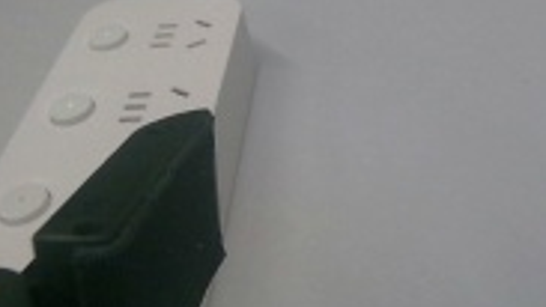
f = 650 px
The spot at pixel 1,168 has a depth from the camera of 8.7 in.
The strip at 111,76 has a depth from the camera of 9.7 in.
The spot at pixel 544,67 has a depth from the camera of 10.4 in.
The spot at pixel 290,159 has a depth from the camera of 9.8 in.
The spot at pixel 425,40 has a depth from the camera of 11.4 in.
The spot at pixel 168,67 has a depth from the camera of 9.7 in.
